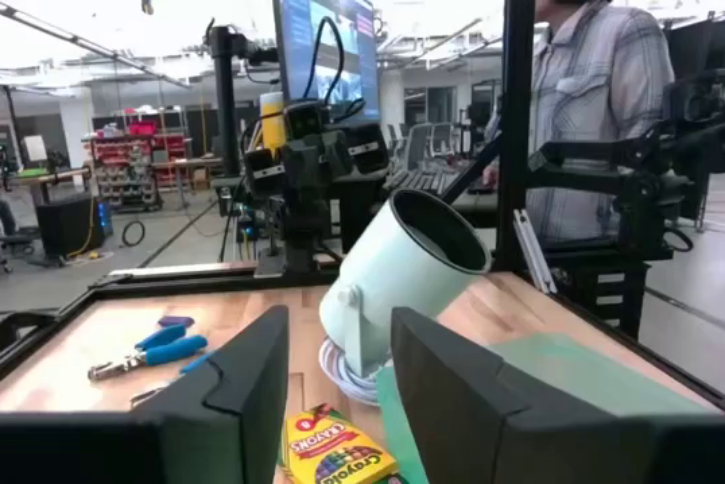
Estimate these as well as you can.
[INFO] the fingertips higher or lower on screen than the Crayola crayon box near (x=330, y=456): higher
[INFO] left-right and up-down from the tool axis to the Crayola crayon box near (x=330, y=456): right by 0.013 m and down by 0.211 m
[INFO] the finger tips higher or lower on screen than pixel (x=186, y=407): higher
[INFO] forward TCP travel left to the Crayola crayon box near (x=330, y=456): 0.164 m
